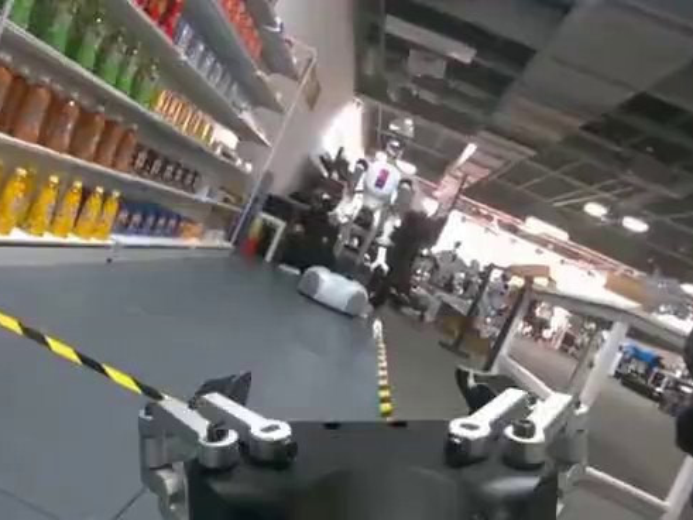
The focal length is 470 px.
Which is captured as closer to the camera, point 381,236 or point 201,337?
point 201,337

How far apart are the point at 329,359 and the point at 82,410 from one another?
151.2 centimetres

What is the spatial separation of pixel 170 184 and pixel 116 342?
5.097ft

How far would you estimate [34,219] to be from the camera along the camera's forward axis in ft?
5.73

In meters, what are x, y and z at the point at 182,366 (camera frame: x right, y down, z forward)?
(-0.522, 0.339, 1.467)

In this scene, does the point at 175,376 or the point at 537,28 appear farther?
the point at 537,28

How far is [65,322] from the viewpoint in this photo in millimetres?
1397

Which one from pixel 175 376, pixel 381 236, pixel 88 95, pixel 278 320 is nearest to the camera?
pixel 175 376

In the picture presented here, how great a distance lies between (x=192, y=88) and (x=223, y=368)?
176.7 cm

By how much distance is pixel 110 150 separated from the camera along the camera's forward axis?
6.533 feet

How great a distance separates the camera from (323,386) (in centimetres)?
189.8

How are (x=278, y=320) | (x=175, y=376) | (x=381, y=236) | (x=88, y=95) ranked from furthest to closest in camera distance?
(x=381, y=236) → (x=278, y=320) → (x=88, y=95) → (x=175, y=376)

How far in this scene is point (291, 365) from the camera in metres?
2.00

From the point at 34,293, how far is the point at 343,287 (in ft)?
9.05

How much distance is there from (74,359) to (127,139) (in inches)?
47.28

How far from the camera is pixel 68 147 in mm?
1811

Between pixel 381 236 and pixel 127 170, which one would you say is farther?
pixel 381 236

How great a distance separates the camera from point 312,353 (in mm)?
2343

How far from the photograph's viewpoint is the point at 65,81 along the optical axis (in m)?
1.68

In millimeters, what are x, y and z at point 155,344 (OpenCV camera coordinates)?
(-646, 284, 1558)

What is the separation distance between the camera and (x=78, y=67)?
1591 millimetres

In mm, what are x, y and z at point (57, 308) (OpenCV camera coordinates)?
(-928, 156, 1463)

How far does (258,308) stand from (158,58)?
1478 mm
